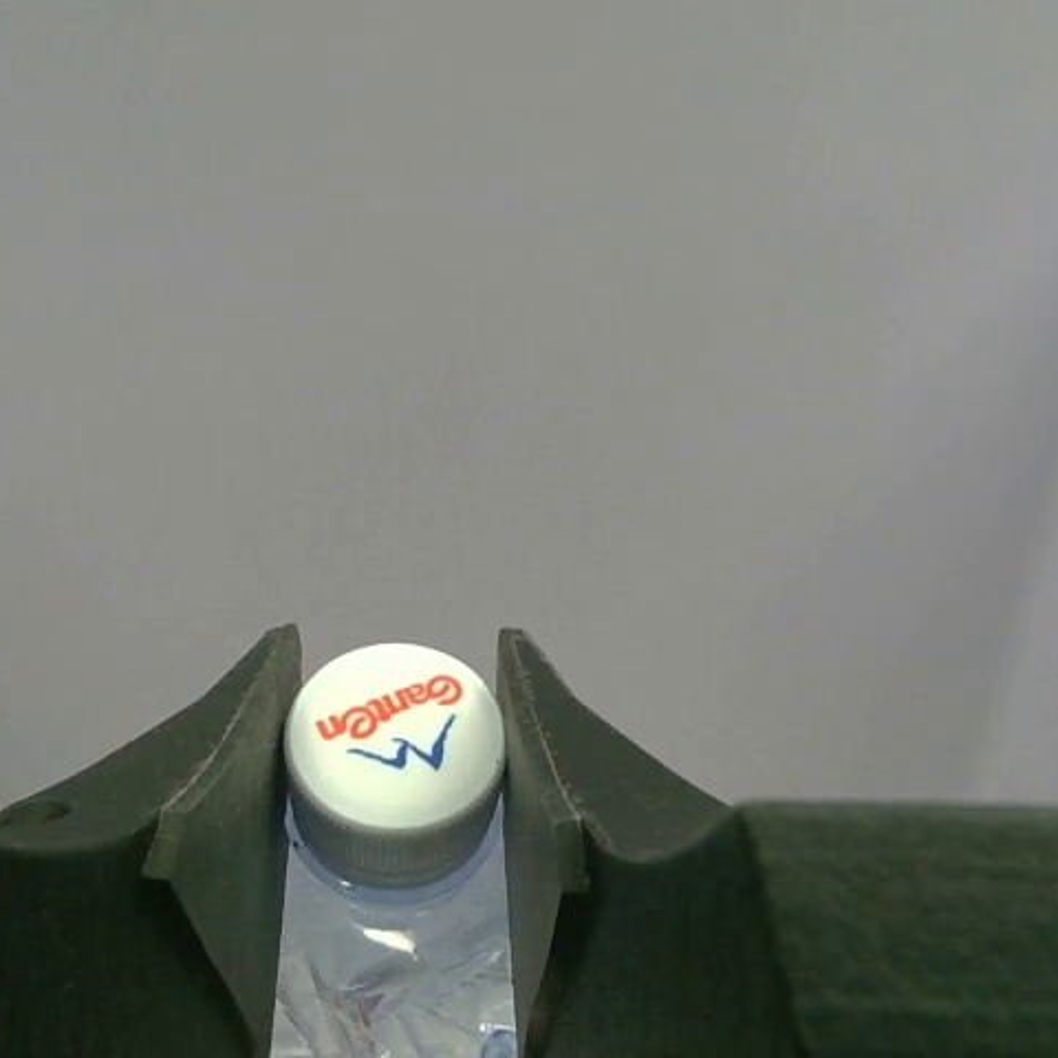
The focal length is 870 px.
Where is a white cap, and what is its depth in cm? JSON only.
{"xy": [397, 750], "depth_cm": 11.5}
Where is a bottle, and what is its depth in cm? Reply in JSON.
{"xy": [397, 957], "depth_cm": 13.9}
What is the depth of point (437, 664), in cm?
12.4
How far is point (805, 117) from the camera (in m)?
0.34
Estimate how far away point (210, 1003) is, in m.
0.08
